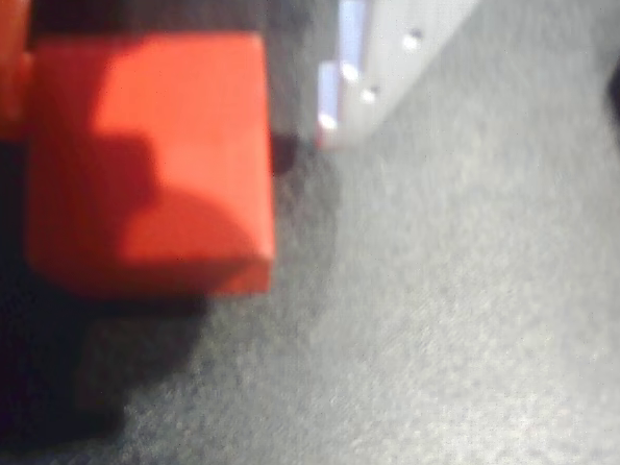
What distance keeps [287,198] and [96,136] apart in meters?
0.041

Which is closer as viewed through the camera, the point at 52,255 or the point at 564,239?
the point at 52,255

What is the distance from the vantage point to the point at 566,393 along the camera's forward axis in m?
0.114

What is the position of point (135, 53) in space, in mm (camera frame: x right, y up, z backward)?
(-24, 24, -91)

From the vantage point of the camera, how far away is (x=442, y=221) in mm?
121

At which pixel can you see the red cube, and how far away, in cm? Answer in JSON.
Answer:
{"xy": [148, 165], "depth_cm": 8.8}

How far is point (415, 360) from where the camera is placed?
0.115 m

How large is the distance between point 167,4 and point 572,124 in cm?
7.9

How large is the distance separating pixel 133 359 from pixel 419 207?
55 mm

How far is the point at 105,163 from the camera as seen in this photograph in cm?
8.7

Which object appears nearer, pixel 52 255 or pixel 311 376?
pixel 52 255

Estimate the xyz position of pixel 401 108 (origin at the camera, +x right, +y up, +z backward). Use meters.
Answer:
(0.017, 0.023, -0.125)

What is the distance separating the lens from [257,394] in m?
0.112

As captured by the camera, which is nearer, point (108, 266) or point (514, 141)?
point (108, 266)

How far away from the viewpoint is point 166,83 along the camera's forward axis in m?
0.091

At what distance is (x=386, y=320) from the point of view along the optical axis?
0.381 ft

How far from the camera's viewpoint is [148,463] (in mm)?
109
